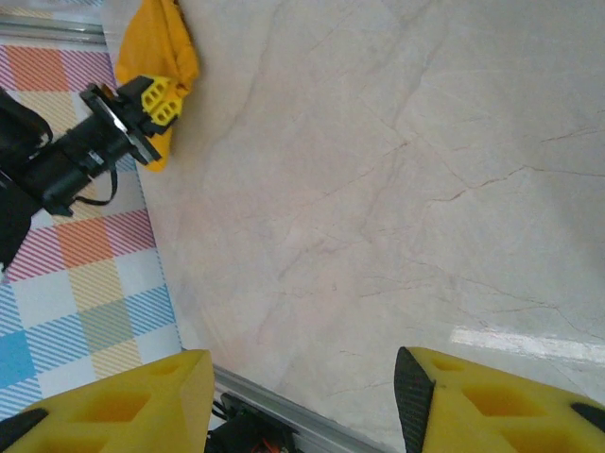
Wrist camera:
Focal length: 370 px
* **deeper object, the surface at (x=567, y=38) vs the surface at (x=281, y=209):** The surface at (x=281, y=209).
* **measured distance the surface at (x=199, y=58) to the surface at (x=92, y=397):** 483 millimeters.
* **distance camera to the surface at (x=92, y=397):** 68 millimeters.
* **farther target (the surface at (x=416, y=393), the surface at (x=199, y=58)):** The surface at (x=199, y=58).
